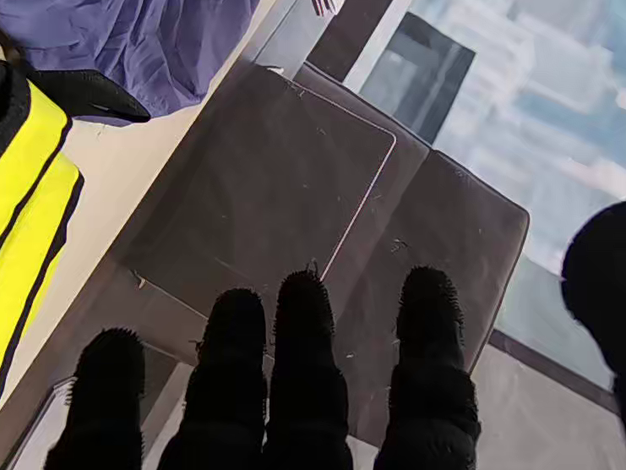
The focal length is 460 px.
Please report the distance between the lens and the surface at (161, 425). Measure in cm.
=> That's 52 centimeters.
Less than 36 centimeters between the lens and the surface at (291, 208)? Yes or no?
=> No
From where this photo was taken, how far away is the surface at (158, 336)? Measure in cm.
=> 52 centimeters or so.
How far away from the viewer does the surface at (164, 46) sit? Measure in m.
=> About 0.26 meters.
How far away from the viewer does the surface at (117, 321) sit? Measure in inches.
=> Roughly 20 inches from the viewpoint.
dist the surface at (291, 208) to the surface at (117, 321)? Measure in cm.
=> Around 23 centimeters, point to point.
